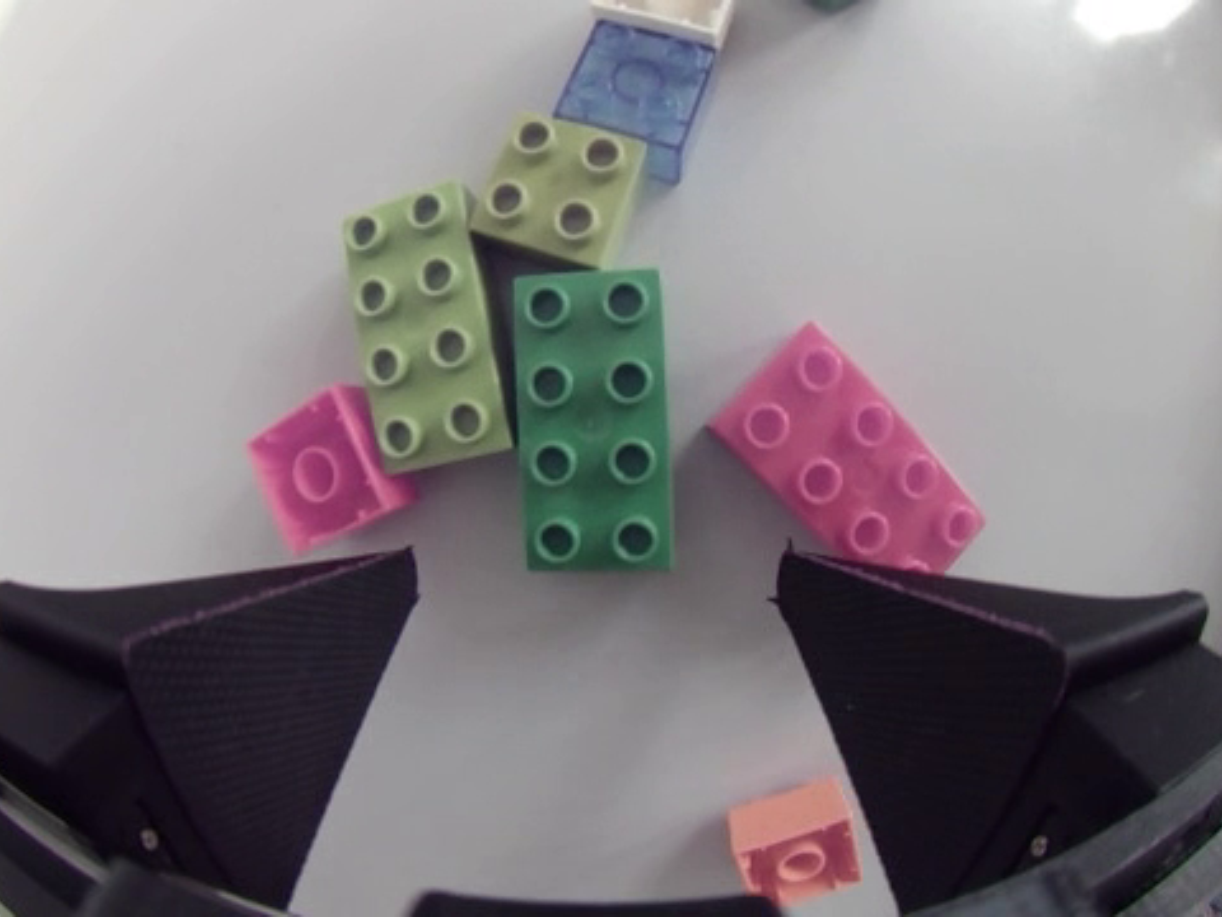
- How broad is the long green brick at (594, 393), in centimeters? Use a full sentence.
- Side to side, the width of the long green brick at (594, 393) is about 2.9 cm.
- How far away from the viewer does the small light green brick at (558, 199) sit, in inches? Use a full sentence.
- Along the camera's viewing axis, the small light green brick at (558, 199) is 4.6 in out.
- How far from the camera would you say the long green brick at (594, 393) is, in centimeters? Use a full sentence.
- The z-distance from the camera to the long green brick at (594, 393) is 11.6 cm.
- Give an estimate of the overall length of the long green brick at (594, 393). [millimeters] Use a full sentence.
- Judging from the image, the long green brick at (594, 393) is about 61 mm long.
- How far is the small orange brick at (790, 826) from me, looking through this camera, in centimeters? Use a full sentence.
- Seen from the camera, the small orange brick at (790, 826) lies at a depth of 11.4 cm.
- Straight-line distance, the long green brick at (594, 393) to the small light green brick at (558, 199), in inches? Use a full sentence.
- The segment joining the long green brick at (594, 393) and the small light green brick at (558, 199) has a length of 1.7 in.
